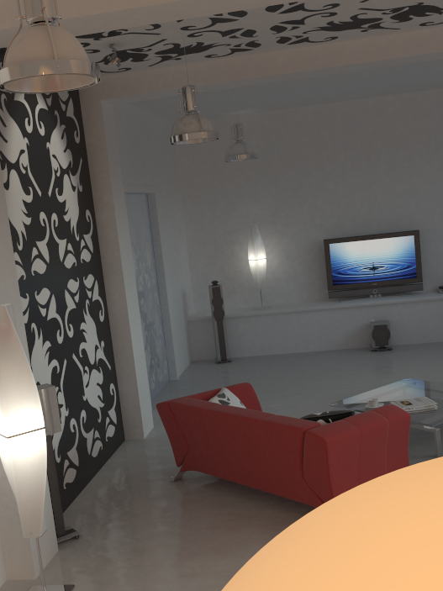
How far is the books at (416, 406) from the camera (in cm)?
650.8
